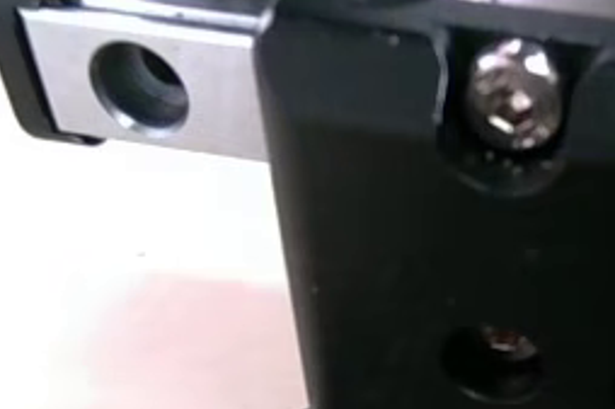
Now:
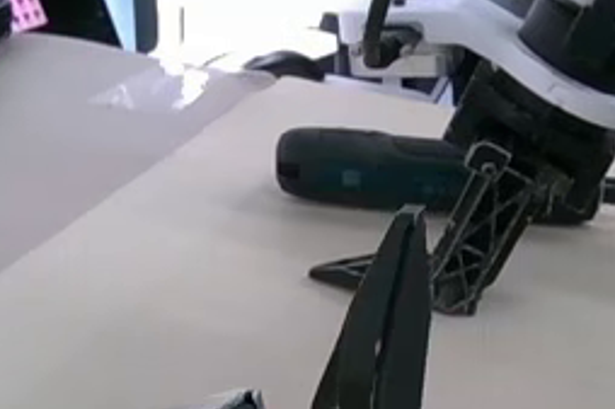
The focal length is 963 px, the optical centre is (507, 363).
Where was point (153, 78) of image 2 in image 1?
out of view
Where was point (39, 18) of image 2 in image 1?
out of view
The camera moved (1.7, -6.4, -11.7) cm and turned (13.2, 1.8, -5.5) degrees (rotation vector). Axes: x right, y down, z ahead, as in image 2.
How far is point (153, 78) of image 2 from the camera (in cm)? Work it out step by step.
In image 1: out of view, so can't triangulate
Estimated depth: about 65.5 cm
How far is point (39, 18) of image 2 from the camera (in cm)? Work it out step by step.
In image 1: out of view, so can't triangulate
Estimated depth: about 100.3 cm
